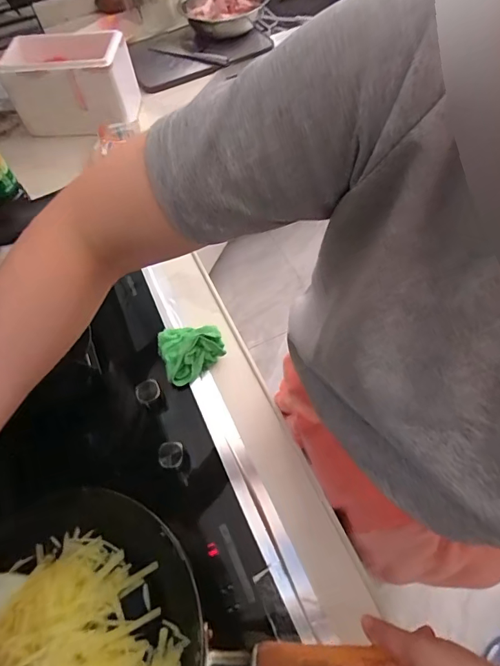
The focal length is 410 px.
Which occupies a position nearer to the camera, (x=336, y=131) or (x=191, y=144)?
(x=336, y=131)

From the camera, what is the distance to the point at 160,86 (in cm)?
110.0

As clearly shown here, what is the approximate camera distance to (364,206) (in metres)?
0.236

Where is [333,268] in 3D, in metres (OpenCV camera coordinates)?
(0.063, -0.049, 0.315)

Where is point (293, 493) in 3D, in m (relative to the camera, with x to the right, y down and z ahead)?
(0.117, 0.431, 1.135)

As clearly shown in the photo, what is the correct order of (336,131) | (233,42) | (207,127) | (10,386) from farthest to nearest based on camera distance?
(233,42) > (10,386) > (207,127) > (336,131)

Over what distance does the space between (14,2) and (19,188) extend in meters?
0.987

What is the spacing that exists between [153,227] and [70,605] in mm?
442

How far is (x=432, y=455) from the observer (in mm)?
290

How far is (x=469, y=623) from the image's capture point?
1053mm

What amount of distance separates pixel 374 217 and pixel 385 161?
0.032 meters

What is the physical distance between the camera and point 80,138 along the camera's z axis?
1066 mm

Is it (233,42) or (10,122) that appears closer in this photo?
(10,122)

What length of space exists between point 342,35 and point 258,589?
59.9cm

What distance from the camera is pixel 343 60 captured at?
0.668 ft

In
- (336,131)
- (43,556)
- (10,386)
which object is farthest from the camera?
(43,556)

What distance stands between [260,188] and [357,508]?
0.404 metres

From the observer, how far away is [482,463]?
274 millimetres

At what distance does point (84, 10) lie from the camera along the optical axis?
1363mm

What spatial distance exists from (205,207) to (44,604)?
1.564ft

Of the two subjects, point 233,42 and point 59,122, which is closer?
point 59,122

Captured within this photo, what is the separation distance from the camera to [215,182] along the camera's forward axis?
25.1 cm

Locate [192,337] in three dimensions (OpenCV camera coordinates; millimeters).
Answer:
(-100, 6, 714)
